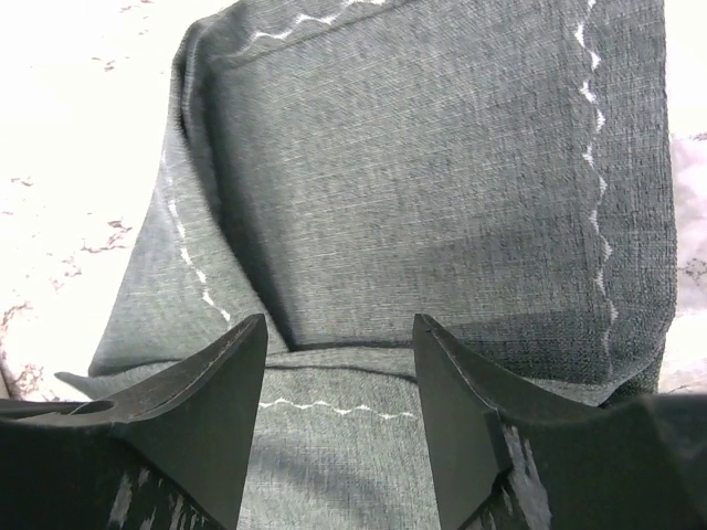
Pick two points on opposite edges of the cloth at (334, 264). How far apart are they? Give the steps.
Physical size ~ 24.7 cm
Edge pixels: (129, 264), (674, 264)
Size in the image = 674 - 129 = 545 px
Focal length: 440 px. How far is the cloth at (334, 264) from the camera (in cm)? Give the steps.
Depth = focal length * physical size / size in the image = 440 * 24.7 / 545 = 19.9 cm
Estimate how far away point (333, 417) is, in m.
0.221
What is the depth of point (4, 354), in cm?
39.7
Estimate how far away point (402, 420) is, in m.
0.207
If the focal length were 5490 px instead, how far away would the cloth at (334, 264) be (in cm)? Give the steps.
Depth = focal length * physical size / size in the image = 5490 * 24.7 / 545 = 248.8 cm
